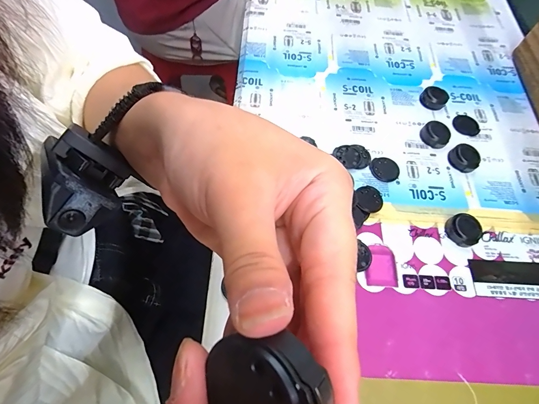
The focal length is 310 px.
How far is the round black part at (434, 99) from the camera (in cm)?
37.7
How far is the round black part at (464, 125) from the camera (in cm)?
36.7
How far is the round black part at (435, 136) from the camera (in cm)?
34.9
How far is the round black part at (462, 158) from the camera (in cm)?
33.7
